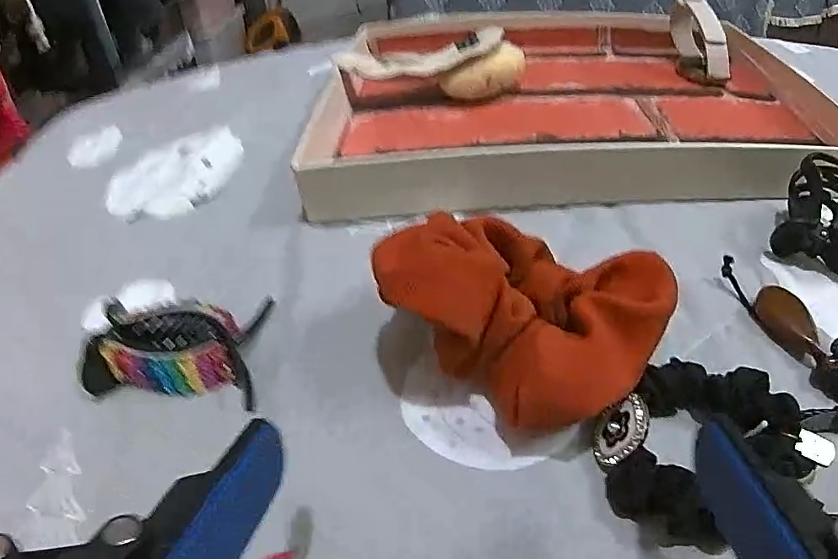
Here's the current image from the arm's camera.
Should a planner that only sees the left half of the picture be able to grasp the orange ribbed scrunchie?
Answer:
No.
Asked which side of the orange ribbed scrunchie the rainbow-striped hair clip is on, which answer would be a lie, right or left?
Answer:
Right.
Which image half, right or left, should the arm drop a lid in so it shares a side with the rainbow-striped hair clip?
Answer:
Left.
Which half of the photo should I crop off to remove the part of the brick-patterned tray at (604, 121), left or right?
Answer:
Right.
